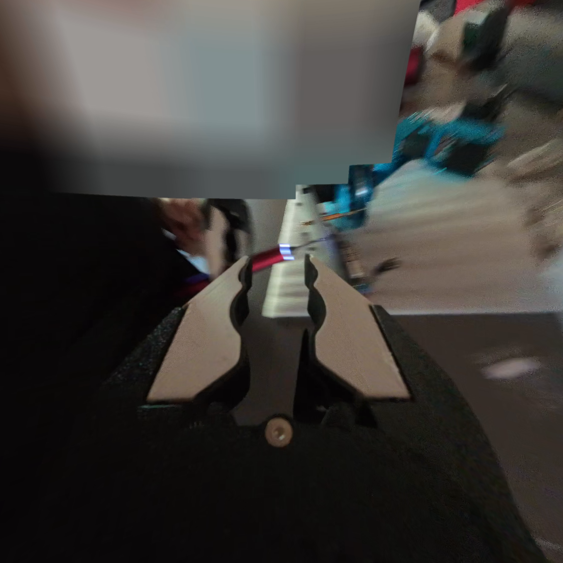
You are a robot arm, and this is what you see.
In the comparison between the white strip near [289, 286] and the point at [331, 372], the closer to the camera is the point at [331, 372].
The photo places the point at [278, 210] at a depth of 19.1 inches.
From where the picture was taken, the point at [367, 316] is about 3.5 inches away.
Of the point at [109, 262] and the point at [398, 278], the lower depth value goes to the point at [109, 262].
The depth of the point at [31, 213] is 7.2 inches.
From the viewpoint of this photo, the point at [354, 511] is 1.6 inches away.
